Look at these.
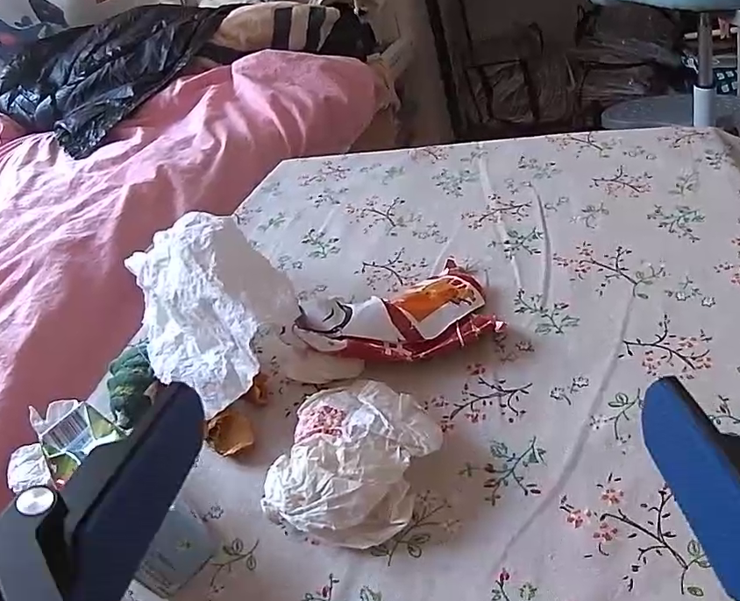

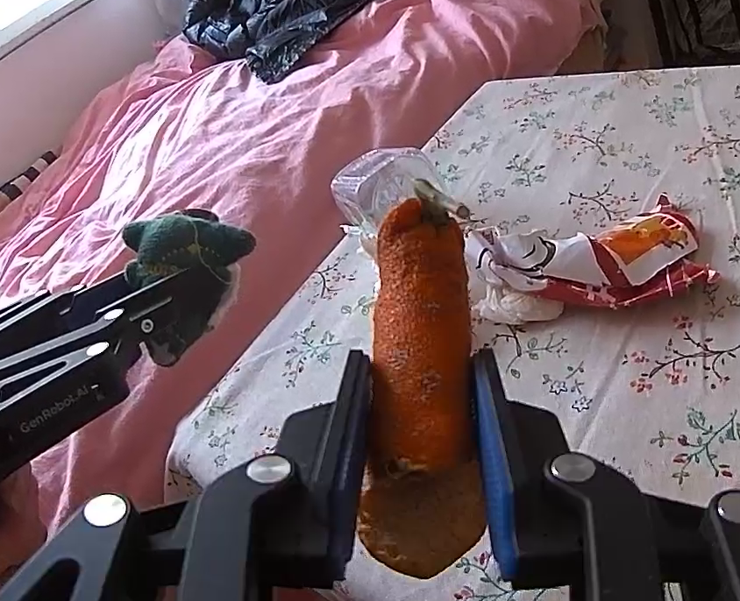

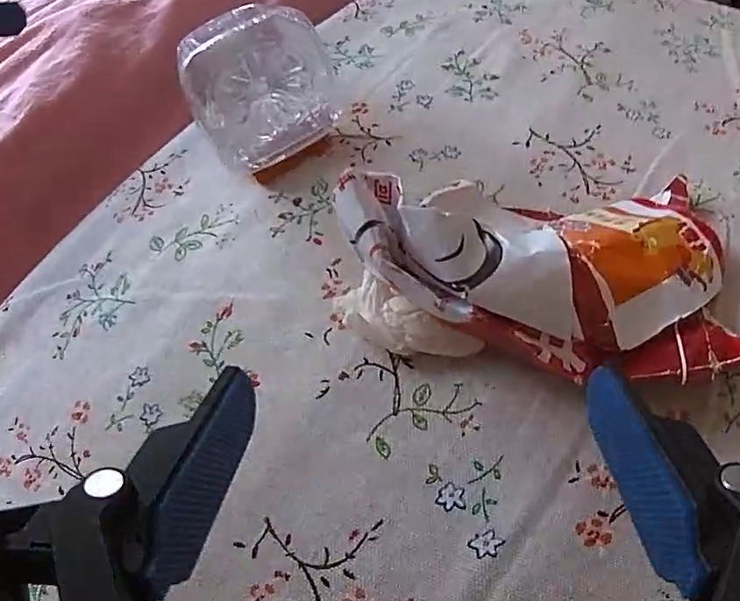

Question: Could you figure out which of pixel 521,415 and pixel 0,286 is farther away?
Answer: pixel 0,286

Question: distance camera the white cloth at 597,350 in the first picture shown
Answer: approximately 0.293 metres

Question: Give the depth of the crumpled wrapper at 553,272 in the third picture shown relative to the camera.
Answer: approximately 0.140 metres

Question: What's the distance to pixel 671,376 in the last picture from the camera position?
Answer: approximately 0.137 metres

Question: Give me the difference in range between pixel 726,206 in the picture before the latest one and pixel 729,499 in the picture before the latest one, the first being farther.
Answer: approximately 0.220 metres

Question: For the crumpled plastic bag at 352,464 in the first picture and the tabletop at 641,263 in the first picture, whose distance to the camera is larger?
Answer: the tabletop

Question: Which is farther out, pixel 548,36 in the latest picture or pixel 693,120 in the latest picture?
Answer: pixel 548,36 in the latest picture

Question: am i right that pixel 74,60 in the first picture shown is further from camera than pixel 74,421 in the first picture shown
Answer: yep

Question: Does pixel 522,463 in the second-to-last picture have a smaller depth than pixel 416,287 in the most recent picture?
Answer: yep

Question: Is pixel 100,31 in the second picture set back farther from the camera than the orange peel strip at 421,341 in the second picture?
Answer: yep

